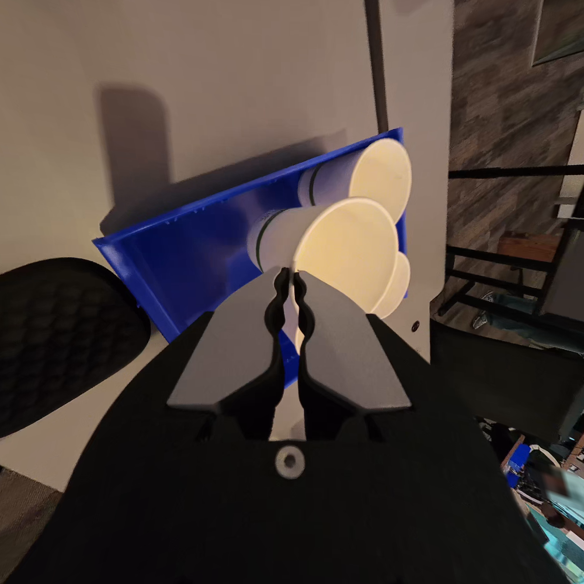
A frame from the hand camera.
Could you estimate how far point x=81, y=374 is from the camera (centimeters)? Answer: 24.1 centimeters.
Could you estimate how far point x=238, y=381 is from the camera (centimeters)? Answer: 6.8 centimeters.
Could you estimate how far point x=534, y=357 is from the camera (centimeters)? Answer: 76.7 centimeters.
